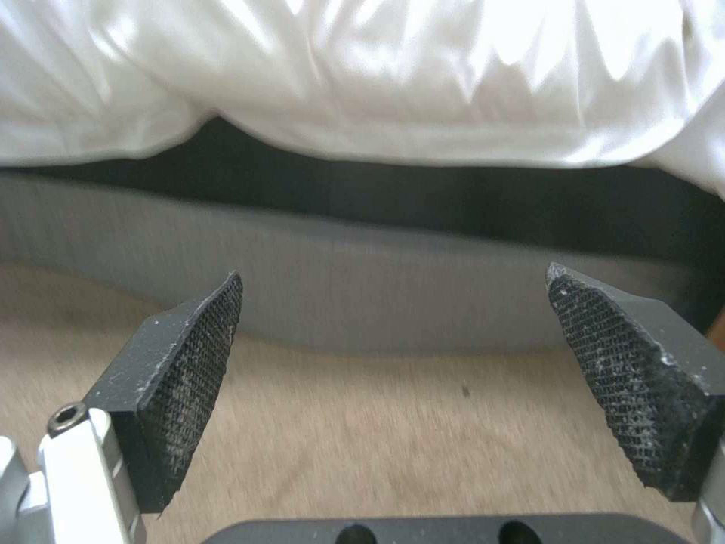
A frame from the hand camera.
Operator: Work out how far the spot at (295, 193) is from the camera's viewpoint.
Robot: 53.8 centimetres
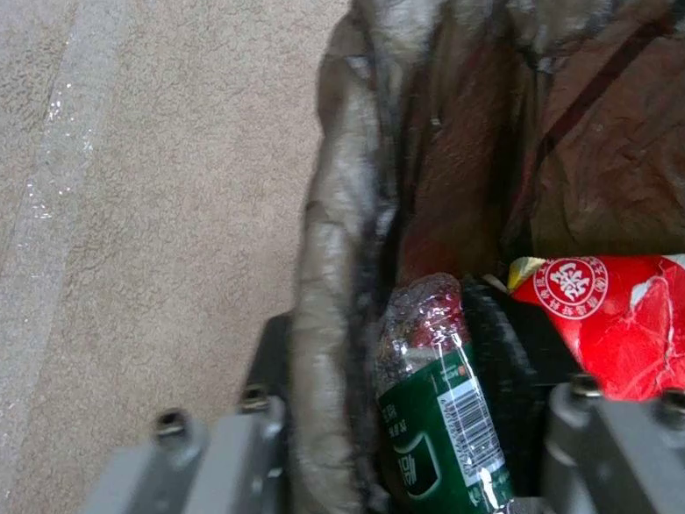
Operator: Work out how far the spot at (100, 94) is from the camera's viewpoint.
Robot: 41.1 centimetres
